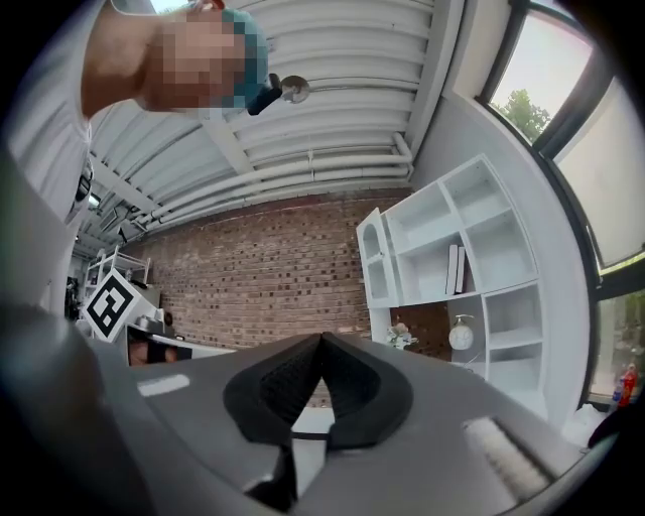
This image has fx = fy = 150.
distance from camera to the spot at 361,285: 1.336 m
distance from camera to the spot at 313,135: 1.357 m
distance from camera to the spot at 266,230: 1.630 m
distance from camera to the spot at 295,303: 1.348 m
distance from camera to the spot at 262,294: 1.407 m
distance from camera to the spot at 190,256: 1.654 m
